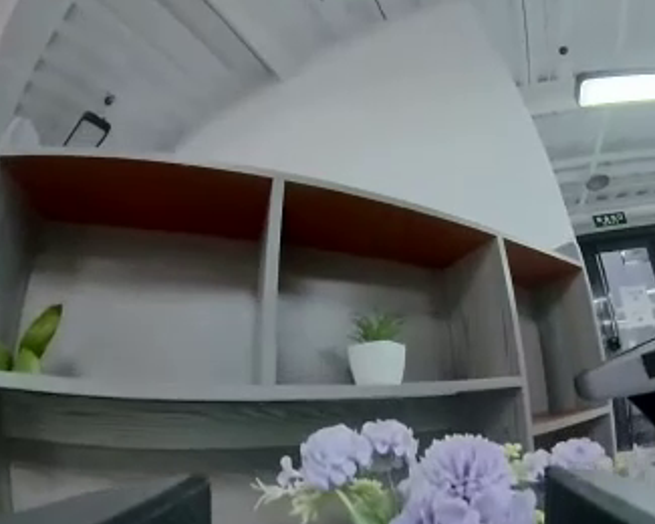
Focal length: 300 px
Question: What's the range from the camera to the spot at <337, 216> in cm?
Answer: Somewhere near 37.5cm.

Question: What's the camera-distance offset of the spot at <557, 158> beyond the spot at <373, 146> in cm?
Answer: Close to 96.7cm.

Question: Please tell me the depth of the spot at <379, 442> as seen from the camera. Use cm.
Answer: Somewhere near 16.5cm.

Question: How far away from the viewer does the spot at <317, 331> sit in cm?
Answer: Approximately 39.1cm.

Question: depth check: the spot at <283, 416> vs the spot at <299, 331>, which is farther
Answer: the spot at <299, 331>

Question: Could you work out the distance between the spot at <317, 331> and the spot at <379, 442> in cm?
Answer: Somewhere around 23.2cm.

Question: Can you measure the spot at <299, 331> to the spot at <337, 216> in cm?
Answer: About 15.1cm.

